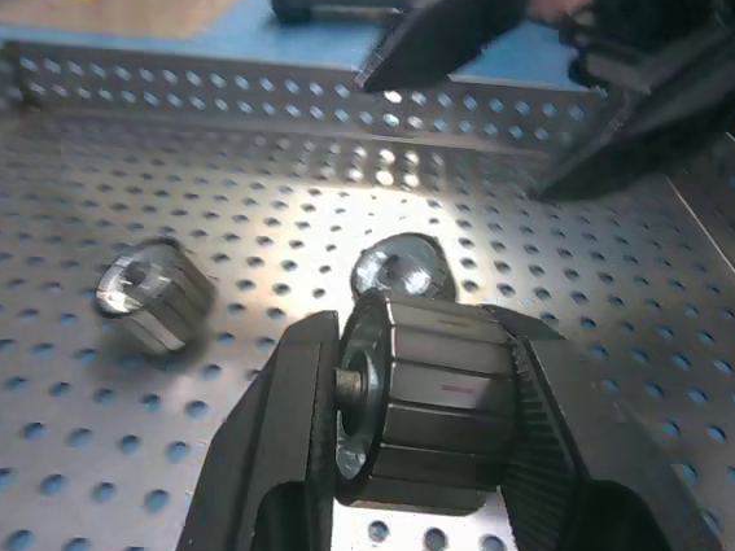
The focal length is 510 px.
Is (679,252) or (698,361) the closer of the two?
(698,361)

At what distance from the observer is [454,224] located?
0.240m

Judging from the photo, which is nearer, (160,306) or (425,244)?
(160,306)

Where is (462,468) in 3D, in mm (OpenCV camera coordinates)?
(14, 29, 75)

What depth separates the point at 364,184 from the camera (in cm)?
26.3

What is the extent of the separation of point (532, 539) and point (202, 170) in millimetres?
242

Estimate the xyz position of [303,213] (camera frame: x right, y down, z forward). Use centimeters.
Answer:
(-3.1, -3.0, 24.1)

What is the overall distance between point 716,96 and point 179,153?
0.812ft

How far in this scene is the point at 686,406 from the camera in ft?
0.553

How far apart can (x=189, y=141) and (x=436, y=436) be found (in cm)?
26.2

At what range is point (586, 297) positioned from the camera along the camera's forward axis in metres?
0.207

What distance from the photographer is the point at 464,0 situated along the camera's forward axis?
6.20 inches

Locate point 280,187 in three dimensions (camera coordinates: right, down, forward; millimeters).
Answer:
(-45, -45, 257)

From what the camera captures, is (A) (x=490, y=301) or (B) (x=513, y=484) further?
(A) (x=490, y=301)

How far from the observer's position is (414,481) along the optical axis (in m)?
0.075

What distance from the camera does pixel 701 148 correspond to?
115 millimetres

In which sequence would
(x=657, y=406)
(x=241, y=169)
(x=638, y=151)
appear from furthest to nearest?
(x=241, y=169)
(x=657, y=406)
(x=638, y=151)

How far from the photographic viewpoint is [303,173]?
26.8 centimetres

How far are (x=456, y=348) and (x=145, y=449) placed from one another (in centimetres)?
11.1

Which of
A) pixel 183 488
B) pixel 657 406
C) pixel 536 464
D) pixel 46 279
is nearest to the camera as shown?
pixel 536 464

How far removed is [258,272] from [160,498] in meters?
0.097

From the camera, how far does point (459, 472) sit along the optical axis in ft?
0.248

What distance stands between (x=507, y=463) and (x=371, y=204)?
0.186 meters
